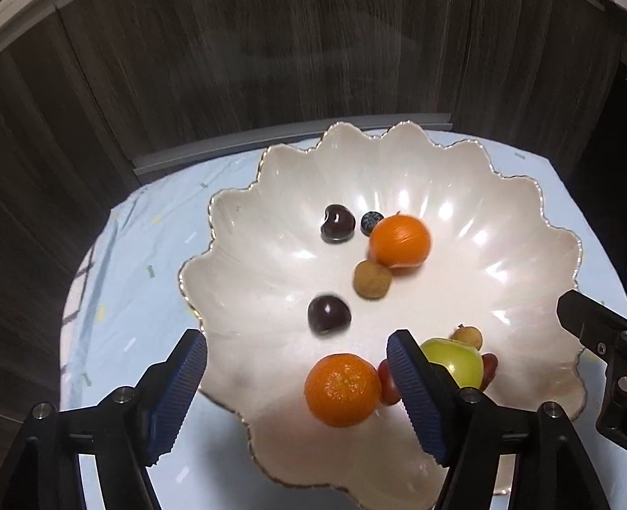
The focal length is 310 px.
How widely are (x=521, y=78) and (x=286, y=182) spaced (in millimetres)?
521

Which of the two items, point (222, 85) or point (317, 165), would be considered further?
point (222, 85)

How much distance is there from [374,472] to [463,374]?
0.243 feet

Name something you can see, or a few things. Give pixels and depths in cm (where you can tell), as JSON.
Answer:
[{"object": "tan longan", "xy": [372, 281], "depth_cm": 21.7}, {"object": "dark cherry", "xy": [337, 224], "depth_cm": 24.7}, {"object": "blueberry", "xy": [371, 220]}, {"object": "light blue patterned cloth", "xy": [140, 315], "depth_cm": 23.2}, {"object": "scalloped white bowl", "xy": [526, 265], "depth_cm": 21.3}, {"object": "green apple", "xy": [458, 360], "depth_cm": 15.5}]

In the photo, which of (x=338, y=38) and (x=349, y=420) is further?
(x=338, y=38)

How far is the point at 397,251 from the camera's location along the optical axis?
8.44 inches

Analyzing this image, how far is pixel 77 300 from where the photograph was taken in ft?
0.810

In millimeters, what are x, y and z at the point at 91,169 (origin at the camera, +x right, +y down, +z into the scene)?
(-408, -159, 447)

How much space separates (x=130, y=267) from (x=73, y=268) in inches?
24.85

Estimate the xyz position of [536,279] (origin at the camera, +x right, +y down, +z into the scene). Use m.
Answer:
(0.181, 0.020, 0.202)

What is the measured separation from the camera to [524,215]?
216 mm

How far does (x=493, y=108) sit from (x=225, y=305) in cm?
57.7

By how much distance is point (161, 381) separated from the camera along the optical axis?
3.04 inches

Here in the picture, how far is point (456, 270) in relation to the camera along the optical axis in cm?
24.1

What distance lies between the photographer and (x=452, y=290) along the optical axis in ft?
0.760

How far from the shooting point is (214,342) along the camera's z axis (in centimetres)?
16.8

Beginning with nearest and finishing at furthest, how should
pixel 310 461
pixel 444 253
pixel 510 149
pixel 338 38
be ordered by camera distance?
pixel 310 461
pixel 444 253
pixel 510 149
pixel 338 38

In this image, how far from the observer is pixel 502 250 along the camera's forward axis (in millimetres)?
231
